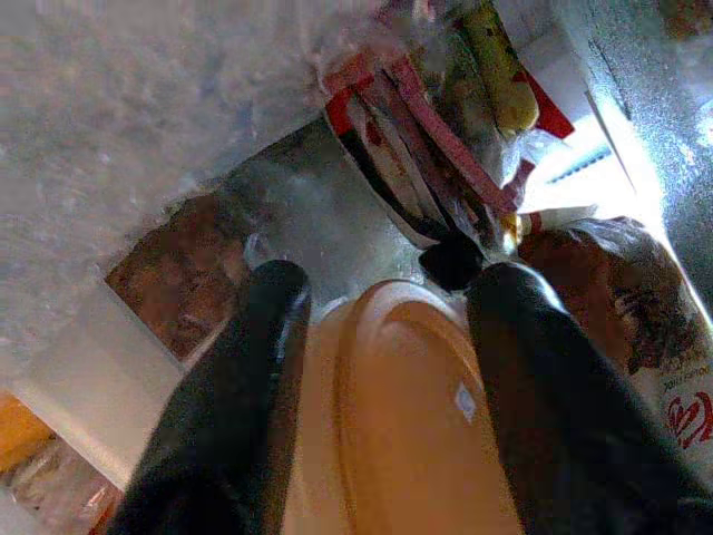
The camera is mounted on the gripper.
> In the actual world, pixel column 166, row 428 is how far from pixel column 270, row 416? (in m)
~0.013 m
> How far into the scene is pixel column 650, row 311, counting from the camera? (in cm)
~32.3 cm
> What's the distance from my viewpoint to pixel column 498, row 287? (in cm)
~9.0 cm
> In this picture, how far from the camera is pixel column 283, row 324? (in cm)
~7.6 cm
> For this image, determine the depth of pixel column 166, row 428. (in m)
~0.059 m
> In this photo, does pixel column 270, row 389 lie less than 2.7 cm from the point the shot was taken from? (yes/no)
no
